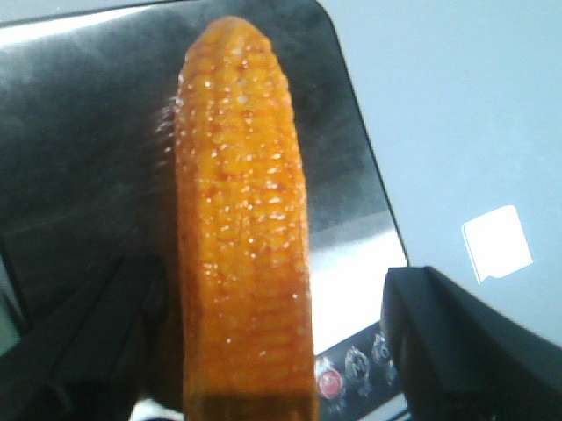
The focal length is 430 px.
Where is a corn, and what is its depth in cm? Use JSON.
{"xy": [242, 228], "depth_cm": 10.9}
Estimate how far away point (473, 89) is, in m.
0.262
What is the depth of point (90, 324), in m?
0.081
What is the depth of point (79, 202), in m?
0.136
